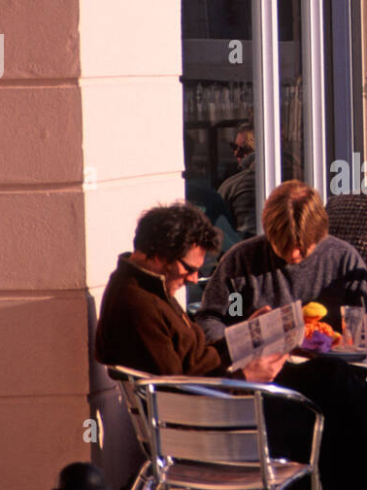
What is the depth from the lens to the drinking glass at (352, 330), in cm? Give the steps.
Edges: (352, 306), (352, 349)
Actual span across the view ≈ 15.4 cm
Apparent span = 349 - 306 = 43 px
Focal length ≈ 3590 px
Depth = focal length · actual span / apparent span = 3590 · 15.4 / 43 = 1285.7 cm
